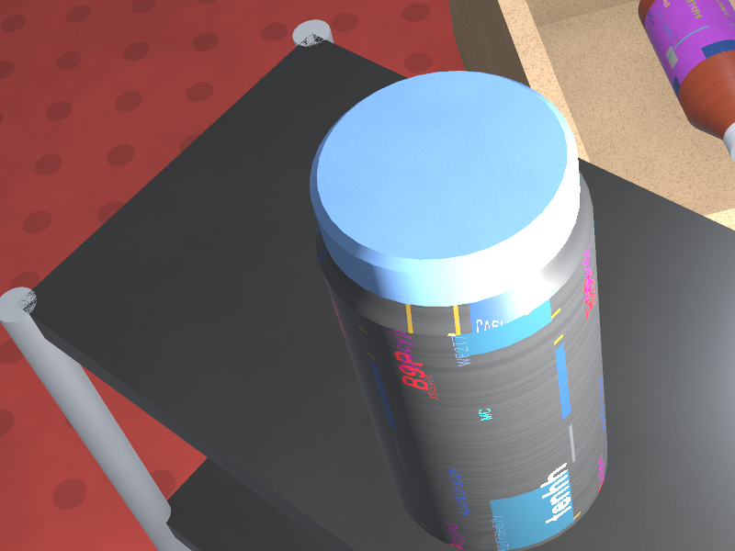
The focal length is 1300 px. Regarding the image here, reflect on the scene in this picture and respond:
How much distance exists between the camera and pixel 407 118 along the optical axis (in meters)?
0.28

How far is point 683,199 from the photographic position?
82.8 cm

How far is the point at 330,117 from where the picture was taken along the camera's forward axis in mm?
469

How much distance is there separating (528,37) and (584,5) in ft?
1.09

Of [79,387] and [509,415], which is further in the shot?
[79,387]

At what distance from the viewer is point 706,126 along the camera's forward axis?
2.715 ft

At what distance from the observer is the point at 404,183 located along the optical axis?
0.880ft

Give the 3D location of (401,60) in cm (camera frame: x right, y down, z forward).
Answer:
(2.5, -15.9, 95.6)

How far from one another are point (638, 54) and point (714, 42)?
0.301 feet

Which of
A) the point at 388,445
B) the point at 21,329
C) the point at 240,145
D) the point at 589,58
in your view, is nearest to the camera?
the point at 388,445

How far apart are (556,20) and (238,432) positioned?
0.63 m

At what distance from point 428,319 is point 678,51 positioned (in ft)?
2.04

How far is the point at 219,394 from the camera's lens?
404 millimetres

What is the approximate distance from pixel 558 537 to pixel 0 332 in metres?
0.59

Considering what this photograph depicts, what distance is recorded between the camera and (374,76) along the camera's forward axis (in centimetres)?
47.8

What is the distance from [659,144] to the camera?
85.9 centimetres

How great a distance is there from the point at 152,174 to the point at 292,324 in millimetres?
538

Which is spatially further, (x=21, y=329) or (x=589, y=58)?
(x=589, y=58)

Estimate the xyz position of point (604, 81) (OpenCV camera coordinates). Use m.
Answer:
(0.165, -0.135, 0.903)

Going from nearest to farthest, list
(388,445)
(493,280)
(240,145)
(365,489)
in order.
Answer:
(493,280) < (388,445) < (365,489) < (240,145)

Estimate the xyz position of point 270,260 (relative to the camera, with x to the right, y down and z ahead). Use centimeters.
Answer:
(-3.2, -0.5, 43.3)

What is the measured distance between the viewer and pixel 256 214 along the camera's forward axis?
17.58 inches

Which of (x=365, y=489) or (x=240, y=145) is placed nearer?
(x=365, y=489)
